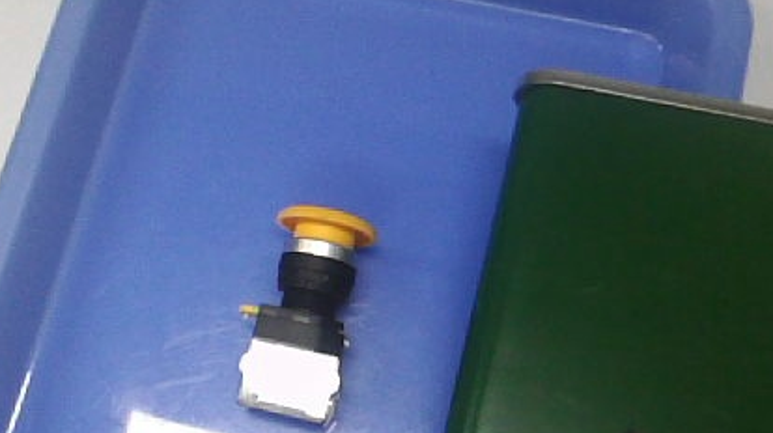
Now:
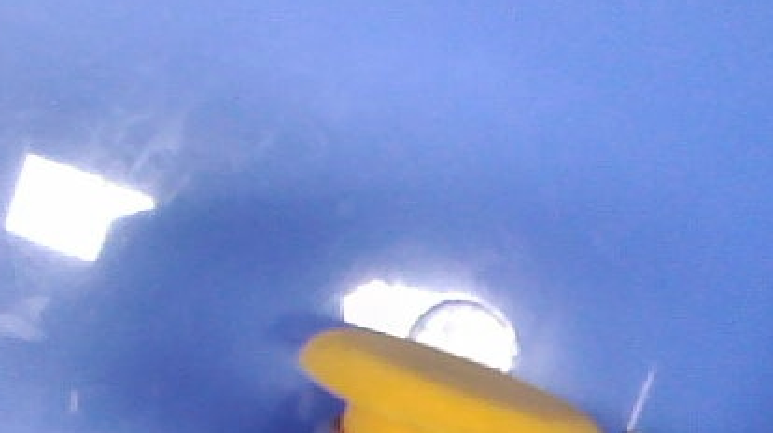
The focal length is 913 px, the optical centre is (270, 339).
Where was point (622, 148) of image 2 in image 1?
[392, 157]
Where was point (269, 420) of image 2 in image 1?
[275, 265]
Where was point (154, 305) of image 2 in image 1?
[230, 229]
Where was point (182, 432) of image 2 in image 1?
[243, 272]
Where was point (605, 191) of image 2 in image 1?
[388, 172]
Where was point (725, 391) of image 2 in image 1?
[443, 236]
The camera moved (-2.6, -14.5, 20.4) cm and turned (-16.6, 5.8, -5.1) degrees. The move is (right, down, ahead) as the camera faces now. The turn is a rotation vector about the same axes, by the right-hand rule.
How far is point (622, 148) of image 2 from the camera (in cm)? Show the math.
Same point in image 1: (392, 157)
Lens distortion: small
Corrected for the turn = (392, 157) rotated by (16.6, -5.8, 5.1) degrees = (336, -131)
Shift in x = 336 − 622 = -286 px
Pixels from centre = 336 − 270 = 66 px
Depth = (focal length × move right − pixels from centre × move ahead) ÷ shift = (913 × (-2.6) − 66 × 20.4) ÷ (-286) = (-2373.8 − 1346.4) ÷ (-286) = -3720.2 ÷ (-286) = 13.0 cm
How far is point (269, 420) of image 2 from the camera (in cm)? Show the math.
Same point in image 1: (275, 265)
Lens distortion: small
Corrected for the turn = (275, 265) rotated by (16.6, -5.8, 5.1) degrees = (198, -20)
Shift in y = -20 − 420 = -440 px
Pixels from centre = -20 − 339 = -359 px
Depth = (focal length × move down − pixels from centre × move ahead) ÷ shift = (913 × (-14.5) − (-359) × 20.4) ÷ (-440) = (-13238.5 − (-7323.6)) ÷ (-440) = -5914.9 ÷ (-440) = 13.4 cm
